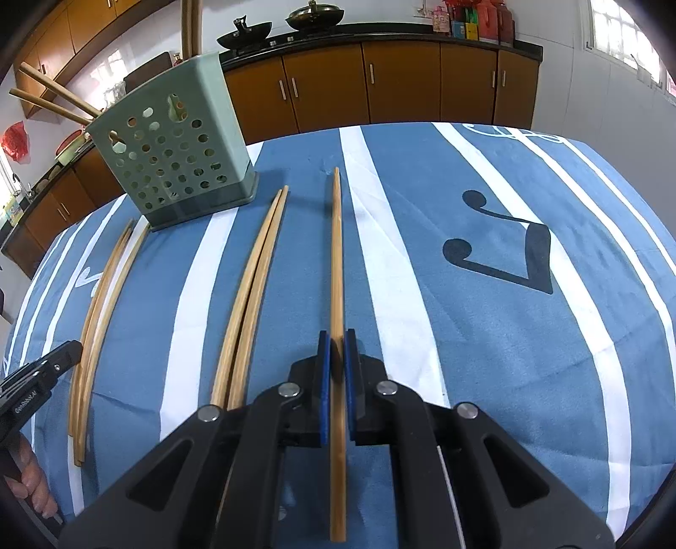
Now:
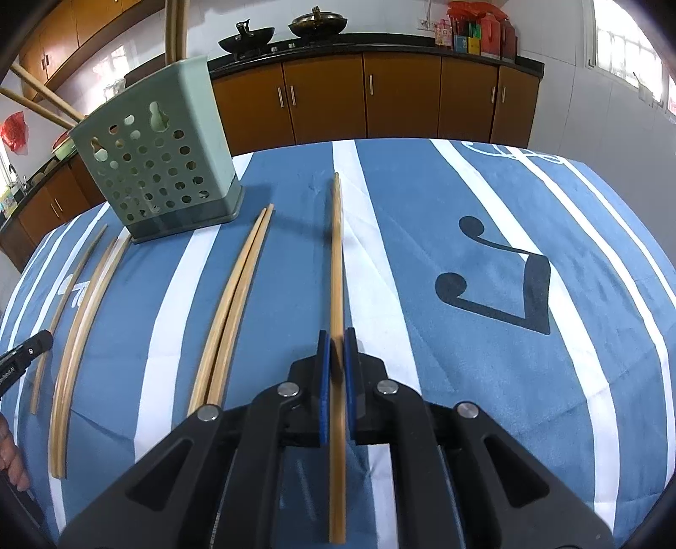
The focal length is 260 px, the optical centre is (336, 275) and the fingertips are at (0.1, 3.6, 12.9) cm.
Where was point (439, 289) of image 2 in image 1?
[446, 252]
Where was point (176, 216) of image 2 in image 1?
[195, 201]
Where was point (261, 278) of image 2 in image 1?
[281, 250]
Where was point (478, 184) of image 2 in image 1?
[479, 161]
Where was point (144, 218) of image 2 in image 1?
[162, 206]
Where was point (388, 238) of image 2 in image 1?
[397, 210]
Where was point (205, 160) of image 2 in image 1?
[223, 147]
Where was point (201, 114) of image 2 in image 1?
[217, 104]
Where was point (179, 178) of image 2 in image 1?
[197, 165]
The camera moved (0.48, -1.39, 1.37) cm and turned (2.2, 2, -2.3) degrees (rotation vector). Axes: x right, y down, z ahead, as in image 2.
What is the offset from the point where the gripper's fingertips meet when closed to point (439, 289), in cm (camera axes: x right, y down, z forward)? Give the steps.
Match in image 1: (446, 252)
Lens distortion: too large to triangulate
Depth by eye ≈ 14.7 cm
Right of the camera ≈ 6.1 cm
Down from the camera ≈ 0.8 cm
Offset = (right, down, depth) - fingertips = (6.1, 0.8, 14.7) - (0.1, 3.6, 12.9) = (6.0, -2.8, 1.8) cm
Would the fingertips close on that exact spot? no
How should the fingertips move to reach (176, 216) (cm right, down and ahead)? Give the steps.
Match in image 1: (195, 201)
Lens distortion: too large to triangulate
Depth by eye ≈ 19.7 cm
Right of the camera ≈ -14.3 cm
Down from the camera ≈ -5.3 cm
Offset = (right, down, depth) - fingertips = (-14.3, -5.3, 19.7) - (0.1, 3.6, 12.9) = (-14.4, -8.9, 6.8) cm
Would the fingertips close on that exact spot? no
